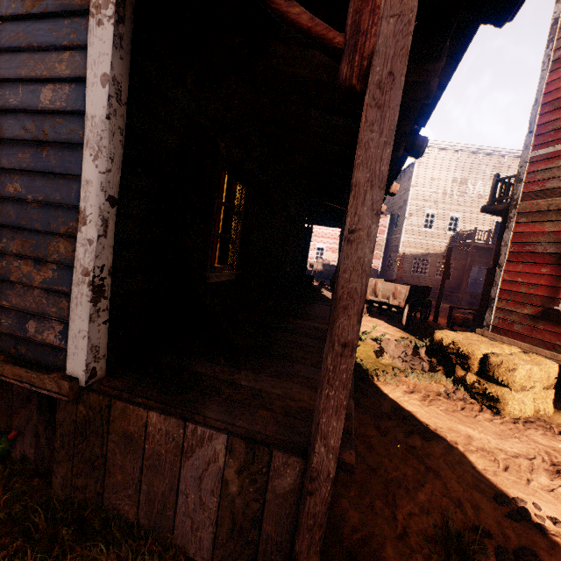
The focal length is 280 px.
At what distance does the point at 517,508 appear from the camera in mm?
2789

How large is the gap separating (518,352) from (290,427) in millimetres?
5646

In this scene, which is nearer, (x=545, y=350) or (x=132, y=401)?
(x=132, y=401)

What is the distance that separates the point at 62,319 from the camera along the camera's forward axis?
6.87ft

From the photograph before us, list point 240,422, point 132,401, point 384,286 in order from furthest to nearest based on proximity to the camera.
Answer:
point 384,286
point 132,401
point 240,422

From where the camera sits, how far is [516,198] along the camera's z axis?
20.5ft

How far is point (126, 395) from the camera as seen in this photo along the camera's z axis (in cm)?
204

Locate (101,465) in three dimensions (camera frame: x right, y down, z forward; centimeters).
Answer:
(-134, 138, 209)

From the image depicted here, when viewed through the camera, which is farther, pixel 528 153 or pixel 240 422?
pixel 528 153

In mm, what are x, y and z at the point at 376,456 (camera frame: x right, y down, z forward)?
(1120, 2051, 3273)

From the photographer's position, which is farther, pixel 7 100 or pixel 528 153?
pixel 528 153

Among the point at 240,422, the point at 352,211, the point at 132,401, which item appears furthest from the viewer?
the point at 132,401

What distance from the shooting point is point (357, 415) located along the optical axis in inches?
161

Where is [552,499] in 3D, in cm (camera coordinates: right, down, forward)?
(290, 233, 299)

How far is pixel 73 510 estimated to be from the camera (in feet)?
7.10

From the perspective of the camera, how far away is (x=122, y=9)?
6.11 ft

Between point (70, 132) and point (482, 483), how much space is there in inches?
200

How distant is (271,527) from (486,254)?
2837 centimetres

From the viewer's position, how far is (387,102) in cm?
132

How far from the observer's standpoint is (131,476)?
79.9 inches

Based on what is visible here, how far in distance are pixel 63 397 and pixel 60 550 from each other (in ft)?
3.13

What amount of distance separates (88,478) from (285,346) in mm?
2192

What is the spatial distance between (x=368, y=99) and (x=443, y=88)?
1.54 meters
